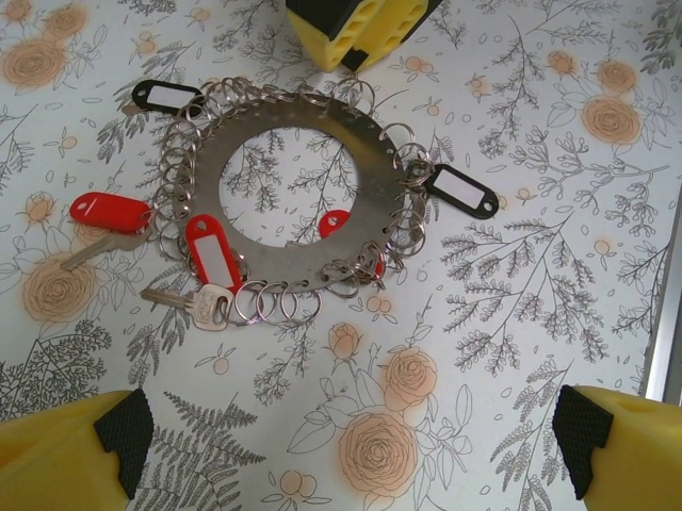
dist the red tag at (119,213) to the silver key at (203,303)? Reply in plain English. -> I'd say 2.9 inches.
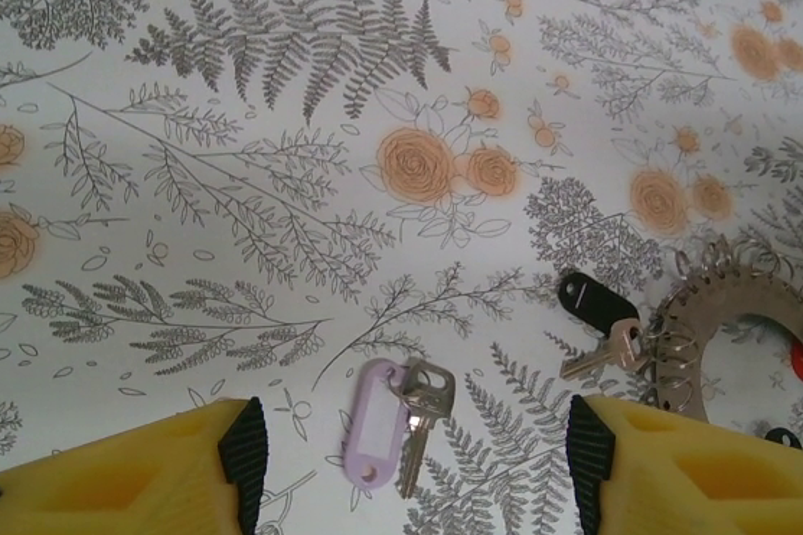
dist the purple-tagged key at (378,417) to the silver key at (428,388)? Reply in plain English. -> I'd say 1.0 inches.
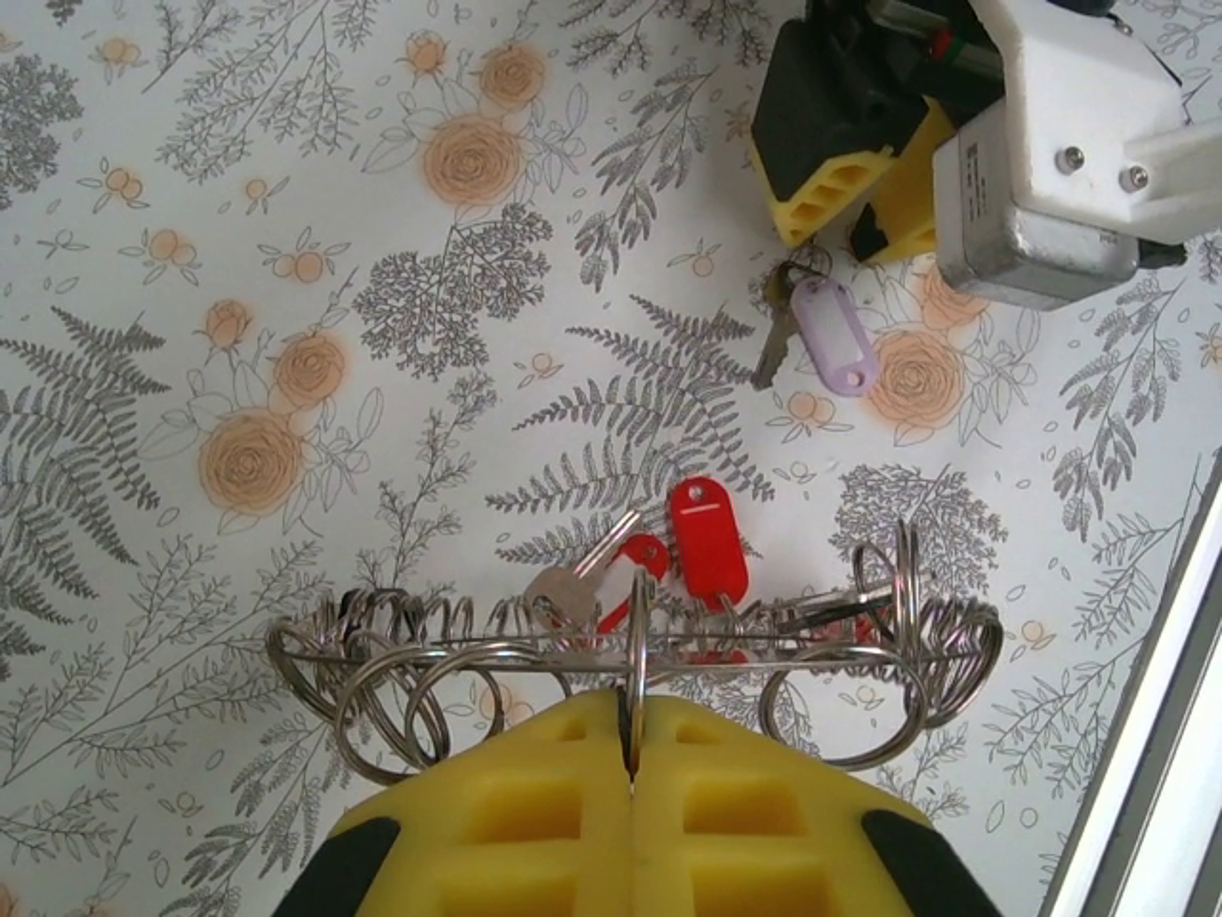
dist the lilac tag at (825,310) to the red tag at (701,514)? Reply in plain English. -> I'd say 3.6 inches.
